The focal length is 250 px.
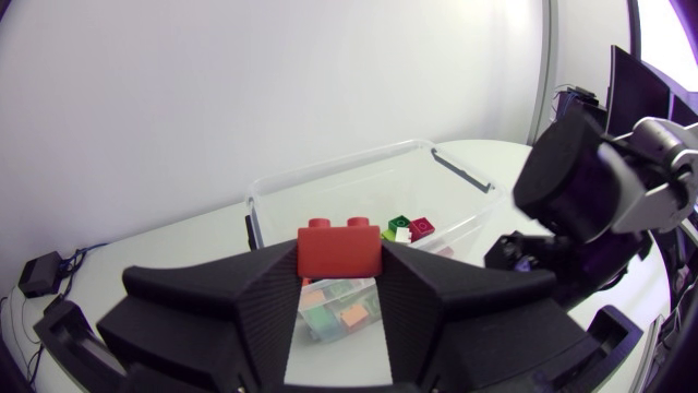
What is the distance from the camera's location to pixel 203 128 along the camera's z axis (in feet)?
1.521

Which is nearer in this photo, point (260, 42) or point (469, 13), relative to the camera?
point (260, 42)

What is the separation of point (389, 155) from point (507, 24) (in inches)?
37.03

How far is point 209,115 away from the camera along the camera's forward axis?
0.459 meters

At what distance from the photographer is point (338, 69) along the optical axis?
541 millimetres

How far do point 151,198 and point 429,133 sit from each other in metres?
0.831

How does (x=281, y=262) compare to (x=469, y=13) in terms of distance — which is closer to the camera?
(x=281, y=262)

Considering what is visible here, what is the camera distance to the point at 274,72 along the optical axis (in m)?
0.480

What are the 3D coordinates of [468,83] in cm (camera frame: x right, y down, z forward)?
(46.4, -33.8, 75.3)

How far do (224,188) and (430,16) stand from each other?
0.726m

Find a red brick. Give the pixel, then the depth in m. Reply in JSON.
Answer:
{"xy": [339, 246], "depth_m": 0.095}

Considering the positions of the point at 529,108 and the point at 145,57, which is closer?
the point at 145,57

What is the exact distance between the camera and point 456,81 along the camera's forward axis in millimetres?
723

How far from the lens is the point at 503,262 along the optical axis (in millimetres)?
134

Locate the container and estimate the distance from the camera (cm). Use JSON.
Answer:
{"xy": [326, 179], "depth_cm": 34.1}

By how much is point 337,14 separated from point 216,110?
1.116 feet

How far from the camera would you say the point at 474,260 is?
1.221 feet

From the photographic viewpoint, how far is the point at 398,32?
55.4 centimetres

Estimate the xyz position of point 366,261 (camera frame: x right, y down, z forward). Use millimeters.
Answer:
(11, 33, 93)
